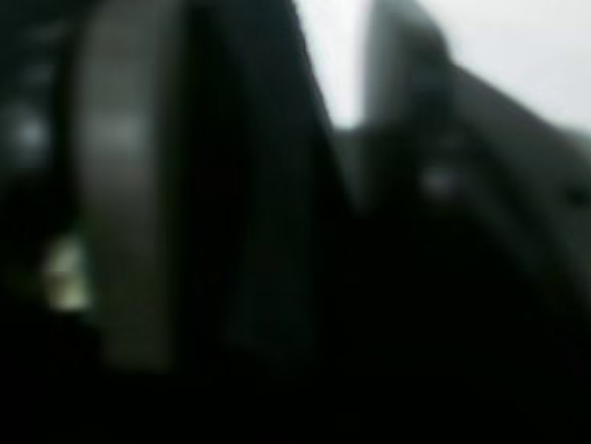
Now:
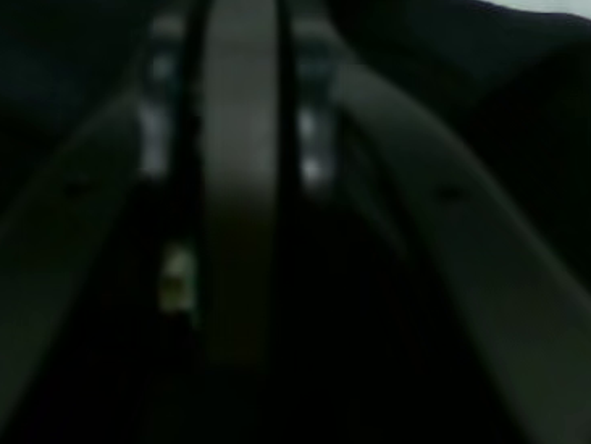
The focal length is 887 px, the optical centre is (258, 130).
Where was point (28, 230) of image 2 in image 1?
on the gripper
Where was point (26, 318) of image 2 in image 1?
on the gripper
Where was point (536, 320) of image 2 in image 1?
on the gripper
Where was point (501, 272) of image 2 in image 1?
on the gripper
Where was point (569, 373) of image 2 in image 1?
on the gripper
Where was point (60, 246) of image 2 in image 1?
on the gripper
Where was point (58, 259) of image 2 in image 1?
on the gripper
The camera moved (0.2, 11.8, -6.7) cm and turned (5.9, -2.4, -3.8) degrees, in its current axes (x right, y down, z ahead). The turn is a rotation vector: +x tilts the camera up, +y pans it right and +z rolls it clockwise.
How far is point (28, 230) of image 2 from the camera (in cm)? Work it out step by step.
Match in image 1: it moves with the camera, so can't triangulate
Depth by eye ≈ 8.1 cm
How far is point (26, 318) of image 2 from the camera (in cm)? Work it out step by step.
Match in image 1: it moves with the camera, so can't triangulate
Depth by eye ≈ 7.0 cm
